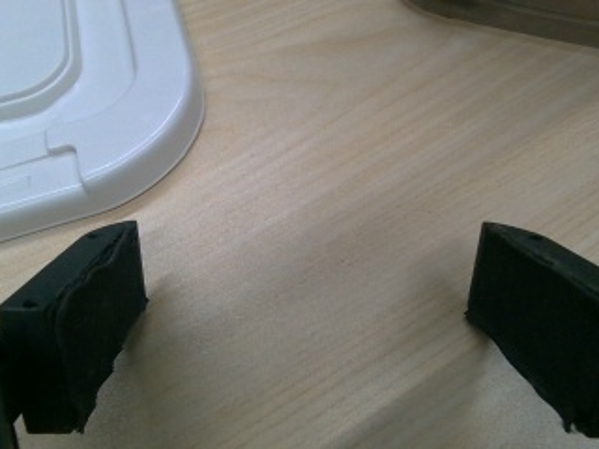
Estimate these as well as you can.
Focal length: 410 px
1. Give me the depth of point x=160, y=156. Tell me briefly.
Relative to the camera, point x=160, y=156 sits at a depth of 112 millimeters.
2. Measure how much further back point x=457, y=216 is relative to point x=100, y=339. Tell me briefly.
Behind point x=100, y=339, at a greater camera distance, sits point x=457, y=216, by 49 millimeters.
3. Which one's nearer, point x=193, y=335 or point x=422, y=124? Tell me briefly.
Looking at point x=193, y=335 and point x=422, y=124, the camera sits closer to point x=193, y=335.
